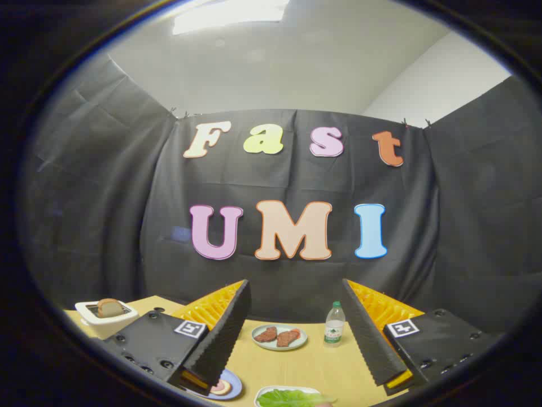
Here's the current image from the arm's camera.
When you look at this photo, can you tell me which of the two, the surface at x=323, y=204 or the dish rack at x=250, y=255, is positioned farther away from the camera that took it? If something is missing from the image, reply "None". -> None
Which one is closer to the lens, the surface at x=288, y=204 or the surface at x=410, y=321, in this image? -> surface at x=410, y=321
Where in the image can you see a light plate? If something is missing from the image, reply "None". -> x=260, y=343
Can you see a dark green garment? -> No
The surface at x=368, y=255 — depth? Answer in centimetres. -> 74.2
